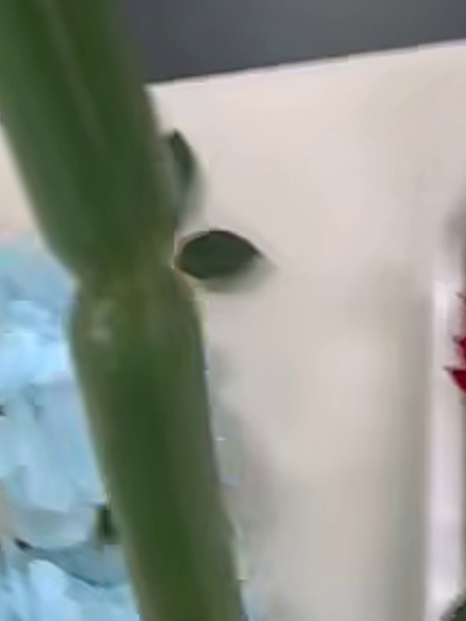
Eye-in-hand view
- what is distance of point column 247, row 153 to the camera
Tell me briefly.
- Roughly 0.45 meters from the viewpoint.
- is point column 292, row 314 nearer to camera compared to point column 199, row 9
- Yes.
- distance camera point column 271, row 72
Answer in a sentence.
- It's roughly 0.46 meters from the lens.
- Distance of point column 360, row 532 relative to point column 57, row 351? Tell me briefly.
- Estimated: 0.15 meters.
- In this picture, how far from the camera is point column 316, row 519? Tell me briefly.
- Roughly 0.38 meters.
- What's the depth to point column 360, row 532? Answer in a sentence.
- I'd say 0.38 meters.
- So how far is point column 316, row 519 from point column 292, row 314? Tell me briefly.
- 0.10 meters
